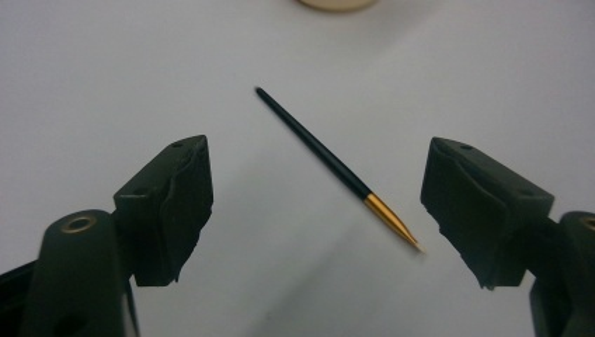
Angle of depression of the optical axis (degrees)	61
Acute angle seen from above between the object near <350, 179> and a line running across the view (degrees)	47
